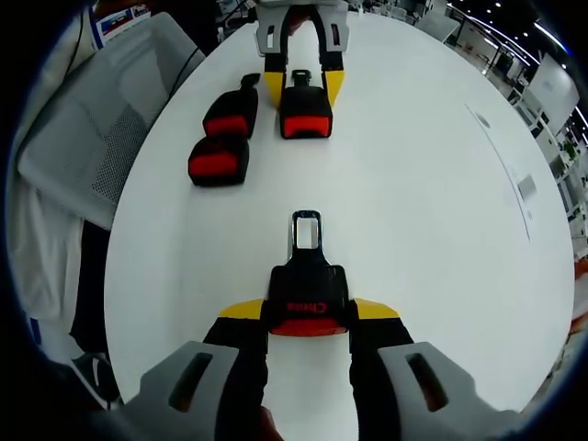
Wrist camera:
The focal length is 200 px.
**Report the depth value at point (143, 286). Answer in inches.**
5.0 inches.

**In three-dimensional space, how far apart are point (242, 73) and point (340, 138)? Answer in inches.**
They're about 9.0 inches apart.

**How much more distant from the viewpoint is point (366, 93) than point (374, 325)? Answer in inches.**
6.2 inches more distance.

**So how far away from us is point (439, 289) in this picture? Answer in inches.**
I'd say 5.1 inches.

